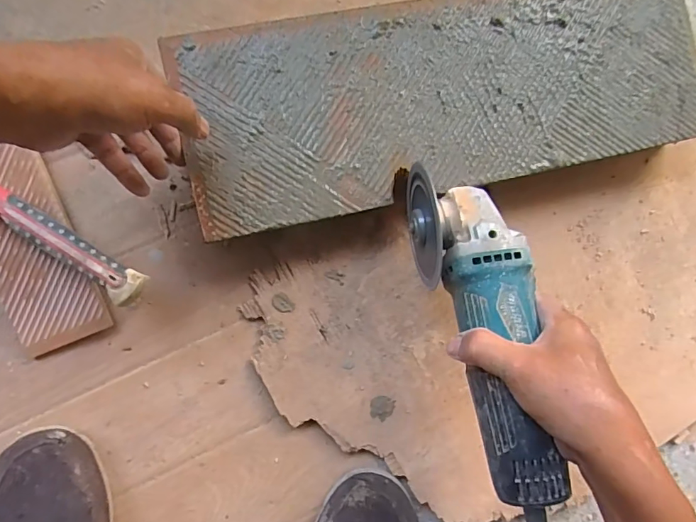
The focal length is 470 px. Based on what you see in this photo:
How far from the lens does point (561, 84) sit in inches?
17.58

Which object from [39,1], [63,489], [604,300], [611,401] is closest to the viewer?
[611,401]

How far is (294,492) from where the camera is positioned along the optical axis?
44.7cm

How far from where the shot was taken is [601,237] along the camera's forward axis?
49.6 centimetres

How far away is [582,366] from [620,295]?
232 millimetres

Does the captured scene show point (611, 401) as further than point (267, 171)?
No

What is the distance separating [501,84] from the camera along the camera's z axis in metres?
0.439

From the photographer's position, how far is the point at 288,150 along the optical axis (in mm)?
405

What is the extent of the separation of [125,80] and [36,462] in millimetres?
317

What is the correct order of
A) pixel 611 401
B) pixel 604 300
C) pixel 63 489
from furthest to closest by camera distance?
pixel 604 300, pixel 63 489, pixel 611 401

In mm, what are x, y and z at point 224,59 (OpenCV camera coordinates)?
(-104, -170, 405)

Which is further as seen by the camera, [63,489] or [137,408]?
[137,408]

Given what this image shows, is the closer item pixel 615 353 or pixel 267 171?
pixel 267 171

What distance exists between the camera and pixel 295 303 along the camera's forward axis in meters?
0.449

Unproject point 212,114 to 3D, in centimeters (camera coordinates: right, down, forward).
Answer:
(-11.4, -12.2, 40.0)

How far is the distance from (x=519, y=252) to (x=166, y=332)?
320mm

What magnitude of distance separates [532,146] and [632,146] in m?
0.100

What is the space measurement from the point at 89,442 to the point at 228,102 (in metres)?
0.325

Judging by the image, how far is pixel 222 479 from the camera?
17.21 inches

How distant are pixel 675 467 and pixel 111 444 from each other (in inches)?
22.96

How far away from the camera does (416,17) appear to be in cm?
43.1

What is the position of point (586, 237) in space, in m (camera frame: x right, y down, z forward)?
(0.249, -0.024, 0.494)

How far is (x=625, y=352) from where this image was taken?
495mm
